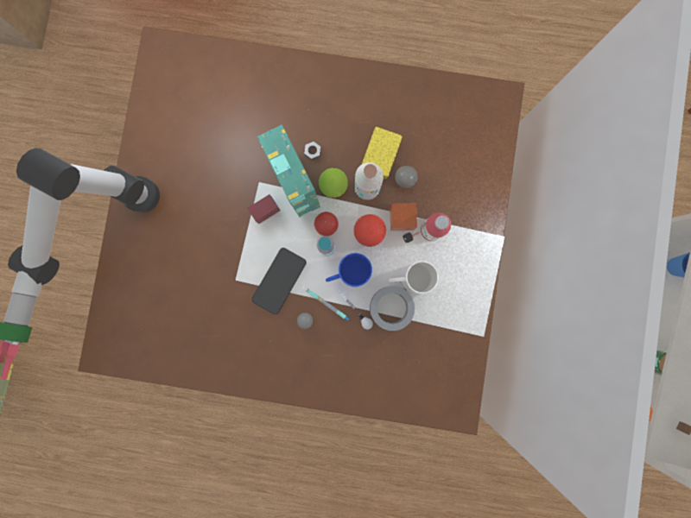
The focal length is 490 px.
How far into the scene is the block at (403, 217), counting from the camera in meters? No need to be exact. 1.2m
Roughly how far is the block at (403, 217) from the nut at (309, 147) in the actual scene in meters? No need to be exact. 0.3m
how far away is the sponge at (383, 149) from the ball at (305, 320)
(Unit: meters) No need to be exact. 0.5m
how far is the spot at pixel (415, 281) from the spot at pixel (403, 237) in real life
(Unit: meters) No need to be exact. 0.1m
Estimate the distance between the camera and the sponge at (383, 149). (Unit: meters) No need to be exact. 1.2m
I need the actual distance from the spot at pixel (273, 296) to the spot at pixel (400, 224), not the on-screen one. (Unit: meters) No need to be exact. 0.4m
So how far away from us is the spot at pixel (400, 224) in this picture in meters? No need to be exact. 1.2m
